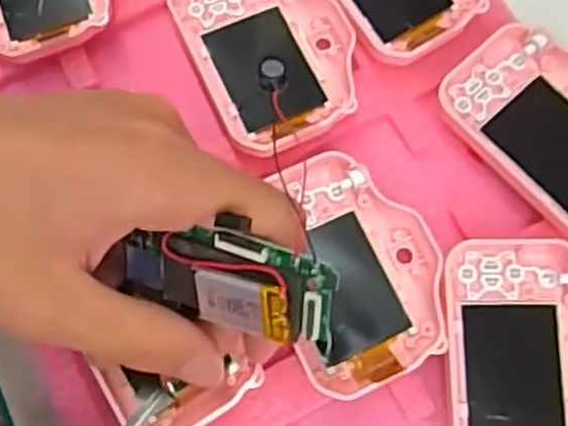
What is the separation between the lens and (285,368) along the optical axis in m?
0.273

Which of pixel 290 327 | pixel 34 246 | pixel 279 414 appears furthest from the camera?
pixel 279 414

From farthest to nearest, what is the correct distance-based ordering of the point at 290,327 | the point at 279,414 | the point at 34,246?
the point at 279,414 > the point at 290,327 > the point at 34,246

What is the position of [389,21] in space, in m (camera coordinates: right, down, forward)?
(0.043, -0.077, 0.295)

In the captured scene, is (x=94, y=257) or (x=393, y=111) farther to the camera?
(x=393, y=111)

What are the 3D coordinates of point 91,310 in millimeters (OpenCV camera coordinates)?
(-56, 28, 214)

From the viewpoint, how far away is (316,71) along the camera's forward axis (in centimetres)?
29.3

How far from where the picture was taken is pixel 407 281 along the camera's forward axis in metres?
0.274

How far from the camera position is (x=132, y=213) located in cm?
20.4

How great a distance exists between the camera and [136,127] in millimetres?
206

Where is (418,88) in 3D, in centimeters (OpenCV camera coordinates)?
(5.4, -5.0, 29.6)

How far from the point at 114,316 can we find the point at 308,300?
0.058 m

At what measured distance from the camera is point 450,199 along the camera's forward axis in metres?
0.291

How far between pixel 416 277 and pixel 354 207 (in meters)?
0.034

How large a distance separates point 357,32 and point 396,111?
0.035 meters

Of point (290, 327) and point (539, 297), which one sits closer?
point (290, 327)

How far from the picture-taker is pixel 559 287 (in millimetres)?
273

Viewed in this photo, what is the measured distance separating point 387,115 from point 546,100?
2.46 inches

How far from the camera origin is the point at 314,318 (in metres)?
0.218

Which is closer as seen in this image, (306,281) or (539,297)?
(306,281)

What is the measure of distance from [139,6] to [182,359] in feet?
0.508

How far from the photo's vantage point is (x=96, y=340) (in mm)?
218

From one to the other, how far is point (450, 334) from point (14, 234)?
0.505 ft
